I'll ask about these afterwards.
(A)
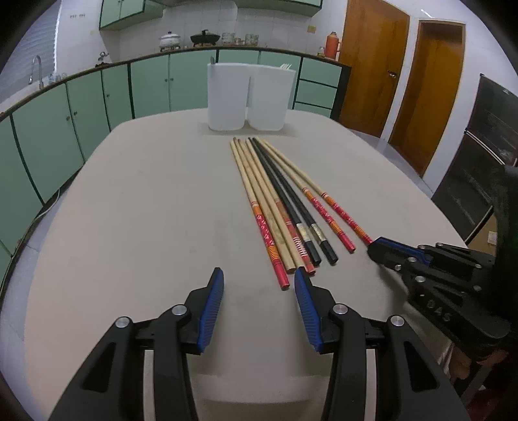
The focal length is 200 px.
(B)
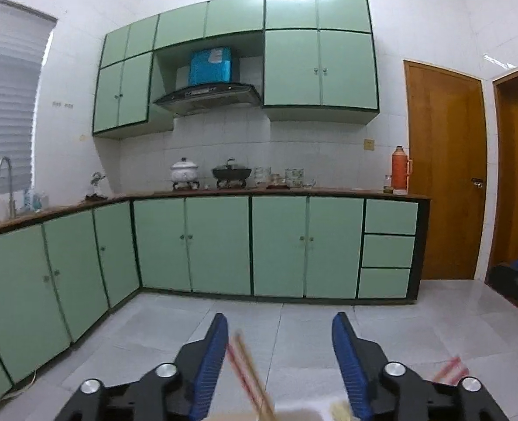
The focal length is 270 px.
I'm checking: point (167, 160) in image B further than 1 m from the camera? yes
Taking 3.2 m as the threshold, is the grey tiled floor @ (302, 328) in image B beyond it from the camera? no
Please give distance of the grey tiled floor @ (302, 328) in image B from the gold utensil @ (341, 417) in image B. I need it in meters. 1.342 m or so.
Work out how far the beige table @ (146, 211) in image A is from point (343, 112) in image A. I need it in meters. I'd say 2.602 m.
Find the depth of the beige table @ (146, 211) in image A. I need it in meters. Roughly 0.171 m from the viewpoint.
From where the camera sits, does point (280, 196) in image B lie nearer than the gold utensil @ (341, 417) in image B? no
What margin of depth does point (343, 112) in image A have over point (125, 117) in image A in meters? 0.601 m farther.
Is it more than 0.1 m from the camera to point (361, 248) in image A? yes
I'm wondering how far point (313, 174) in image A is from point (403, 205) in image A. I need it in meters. About 0.142 m, straight-line.
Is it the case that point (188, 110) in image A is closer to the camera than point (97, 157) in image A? no
